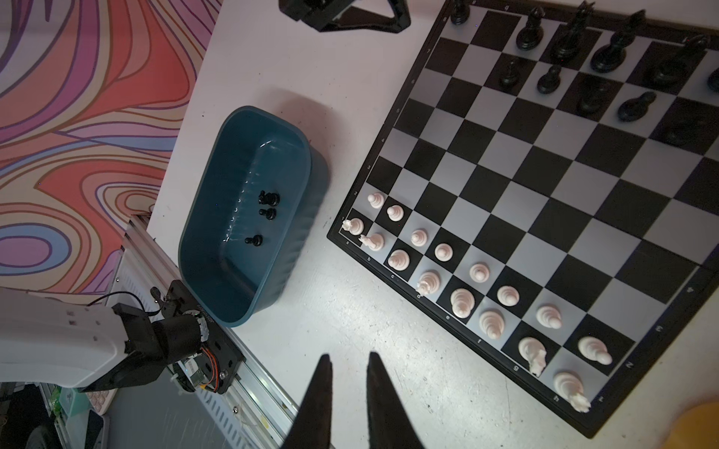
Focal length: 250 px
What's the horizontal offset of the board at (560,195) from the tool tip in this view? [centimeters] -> Maybe 18.2cm to the right.
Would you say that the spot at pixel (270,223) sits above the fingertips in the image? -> Yes.
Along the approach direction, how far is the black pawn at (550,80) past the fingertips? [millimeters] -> Approx. 174mm.
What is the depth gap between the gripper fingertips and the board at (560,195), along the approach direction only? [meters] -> Something like 0.135m.
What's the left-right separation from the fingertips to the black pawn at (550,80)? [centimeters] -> Probably 17.3cm to the right.
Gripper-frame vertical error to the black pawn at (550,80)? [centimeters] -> You'd move 9.3cm up.
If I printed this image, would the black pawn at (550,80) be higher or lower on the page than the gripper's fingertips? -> The black pawn at (550,80) is higher in the image.
